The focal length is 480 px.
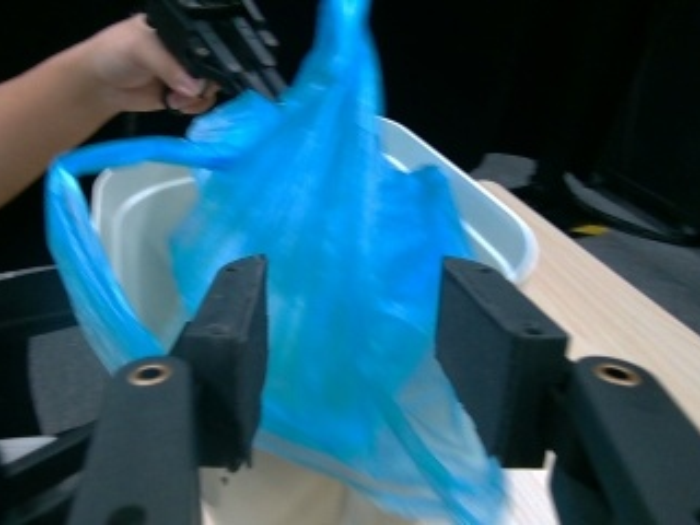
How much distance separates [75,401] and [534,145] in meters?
1.736

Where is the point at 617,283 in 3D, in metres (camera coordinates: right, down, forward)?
(0.335, 0.026, 0.623)

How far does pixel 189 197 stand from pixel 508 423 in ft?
0.786

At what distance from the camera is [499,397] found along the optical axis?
0.078m

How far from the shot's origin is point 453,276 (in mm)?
95

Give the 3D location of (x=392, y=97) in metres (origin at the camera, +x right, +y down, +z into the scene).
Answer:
(0.132, -0.523, 1.516)

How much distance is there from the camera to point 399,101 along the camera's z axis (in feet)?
5.046

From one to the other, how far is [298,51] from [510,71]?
0.796m

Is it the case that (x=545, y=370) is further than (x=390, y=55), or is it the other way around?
(x=390, y=55)

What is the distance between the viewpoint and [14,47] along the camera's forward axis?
3.339 feet

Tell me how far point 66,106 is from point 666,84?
1.690 m

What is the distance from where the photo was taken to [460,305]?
9.2cm

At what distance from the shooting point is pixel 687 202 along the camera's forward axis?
1.648 metres

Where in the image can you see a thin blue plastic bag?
(342, 219)

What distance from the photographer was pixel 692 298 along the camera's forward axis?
151.0cm

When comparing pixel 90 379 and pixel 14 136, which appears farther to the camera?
pixel 90 379

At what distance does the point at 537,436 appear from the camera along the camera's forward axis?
3.07 inches

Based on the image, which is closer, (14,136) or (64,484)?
(64,484)
